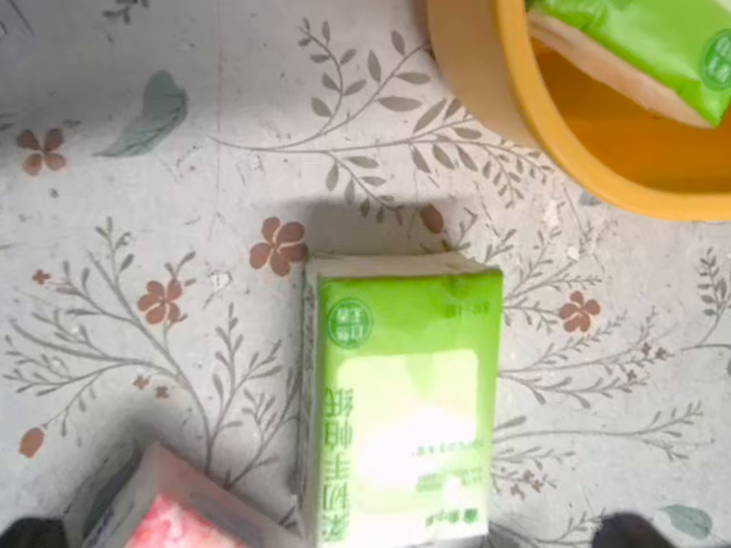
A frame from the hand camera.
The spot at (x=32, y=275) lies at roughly 6.5 inches from the camera.
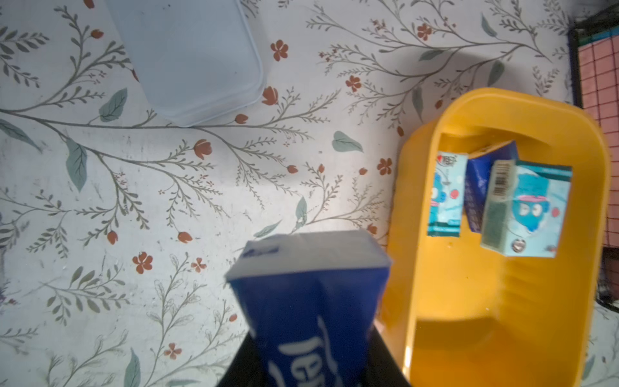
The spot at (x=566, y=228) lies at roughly 7.5 inches from the camera.
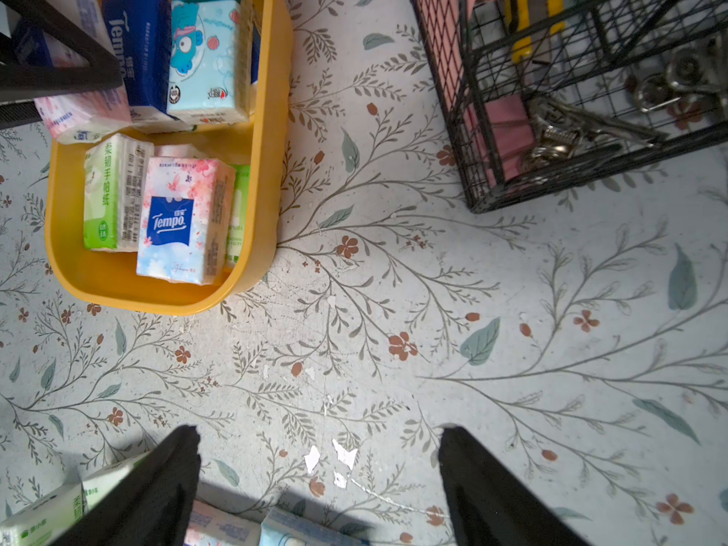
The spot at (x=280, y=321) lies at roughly 9.2 inches from the camera.
